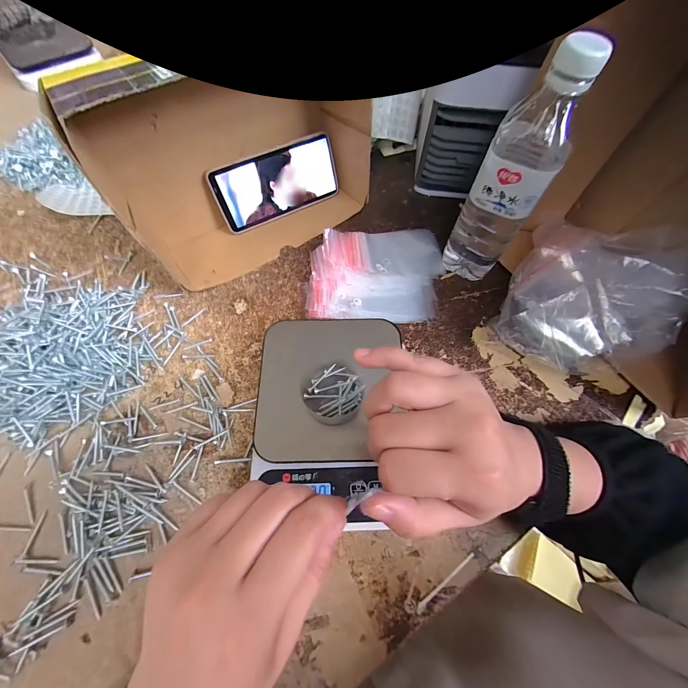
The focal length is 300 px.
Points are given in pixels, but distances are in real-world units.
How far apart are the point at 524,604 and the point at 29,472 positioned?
450 millimetres

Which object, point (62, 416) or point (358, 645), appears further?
point (62, 416)

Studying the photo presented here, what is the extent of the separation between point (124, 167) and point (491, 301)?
1.416 ft

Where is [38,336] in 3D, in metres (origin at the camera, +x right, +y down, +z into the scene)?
(-0.315, -0.007, 0.307)

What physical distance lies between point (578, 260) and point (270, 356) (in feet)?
1.288

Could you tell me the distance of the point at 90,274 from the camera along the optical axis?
1.233 feet

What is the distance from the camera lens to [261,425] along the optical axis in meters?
0.266

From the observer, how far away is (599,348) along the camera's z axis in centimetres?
31.7

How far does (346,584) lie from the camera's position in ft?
0.800

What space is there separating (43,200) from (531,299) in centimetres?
62.2

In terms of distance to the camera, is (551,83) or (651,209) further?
(651,209)

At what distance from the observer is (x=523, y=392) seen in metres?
0.317

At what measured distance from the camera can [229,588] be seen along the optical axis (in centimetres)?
11.9

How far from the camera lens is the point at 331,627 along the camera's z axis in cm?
23.2

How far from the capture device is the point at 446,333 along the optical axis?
347 mm

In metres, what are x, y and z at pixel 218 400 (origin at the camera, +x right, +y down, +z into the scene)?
(-0.130, 0.058, 0.306)

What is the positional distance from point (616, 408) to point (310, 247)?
0.391 meters

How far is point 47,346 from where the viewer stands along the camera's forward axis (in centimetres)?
30.4

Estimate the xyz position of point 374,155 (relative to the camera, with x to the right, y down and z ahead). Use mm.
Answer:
(51, -311, 491)

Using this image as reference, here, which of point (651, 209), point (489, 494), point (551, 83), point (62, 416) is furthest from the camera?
point (651, 209)

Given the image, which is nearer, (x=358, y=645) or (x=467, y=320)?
(x=358, y=645)

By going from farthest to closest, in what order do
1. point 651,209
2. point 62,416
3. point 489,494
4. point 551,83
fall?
point 651,209, point 62,416, point 551,83, point 489,494

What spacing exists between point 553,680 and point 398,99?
2.081 ft
